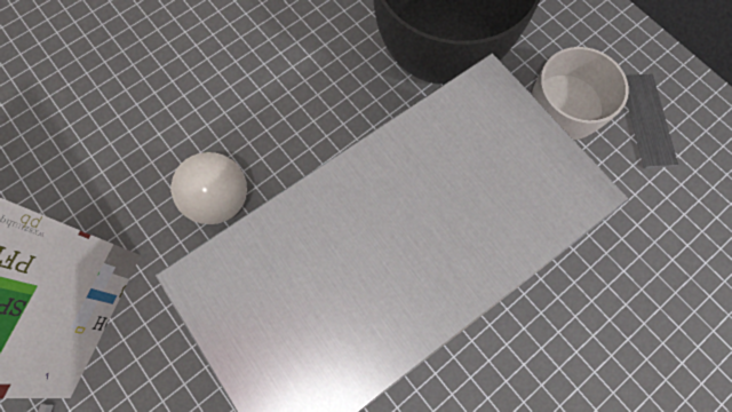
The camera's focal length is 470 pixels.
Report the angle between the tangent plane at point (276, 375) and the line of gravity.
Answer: 90 deg.
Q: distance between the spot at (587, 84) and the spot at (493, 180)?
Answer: 151 mm.
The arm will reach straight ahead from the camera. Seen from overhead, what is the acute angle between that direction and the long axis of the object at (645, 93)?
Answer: 4 deg.
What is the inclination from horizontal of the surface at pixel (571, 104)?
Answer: 0 deg.
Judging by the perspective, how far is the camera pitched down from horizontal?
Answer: 73 deg.
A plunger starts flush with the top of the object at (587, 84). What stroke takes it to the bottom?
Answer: 27 mm.
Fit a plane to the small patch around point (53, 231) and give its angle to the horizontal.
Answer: 76 deg.
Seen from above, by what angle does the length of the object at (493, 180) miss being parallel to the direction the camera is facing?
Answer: 53 deg.
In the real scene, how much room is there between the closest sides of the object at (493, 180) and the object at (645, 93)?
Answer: 71 mm.
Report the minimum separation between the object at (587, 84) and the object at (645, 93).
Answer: 17 mm.
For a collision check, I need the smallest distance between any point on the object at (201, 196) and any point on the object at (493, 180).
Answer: 25 mm.
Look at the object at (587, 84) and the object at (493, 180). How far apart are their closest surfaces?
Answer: 34 mm.
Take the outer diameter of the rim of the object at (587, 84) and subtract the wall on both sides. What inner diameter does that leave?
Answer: 51 mm.
